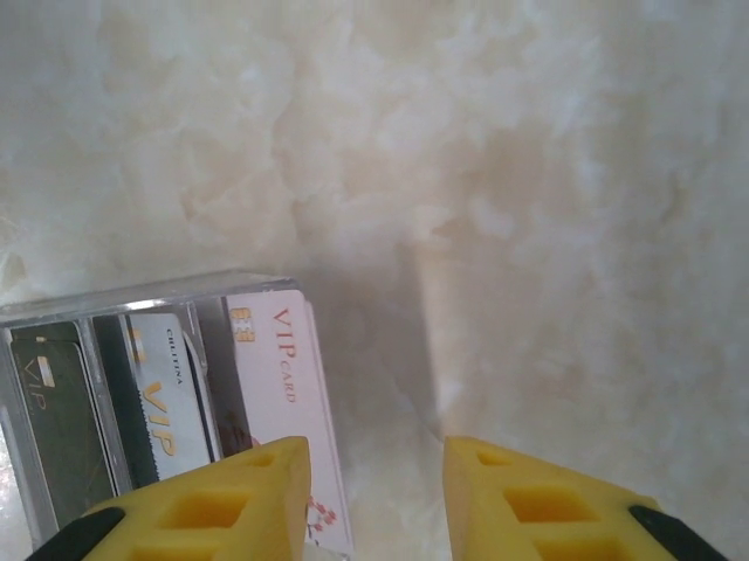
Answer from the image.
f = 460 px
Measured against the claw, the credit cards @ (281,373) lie left.
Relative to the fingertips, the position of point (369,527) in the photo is lower.
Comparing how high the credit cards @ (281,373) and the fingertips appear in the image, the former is higher.
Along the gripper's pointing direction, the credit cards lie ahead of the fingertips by 0.051 m.
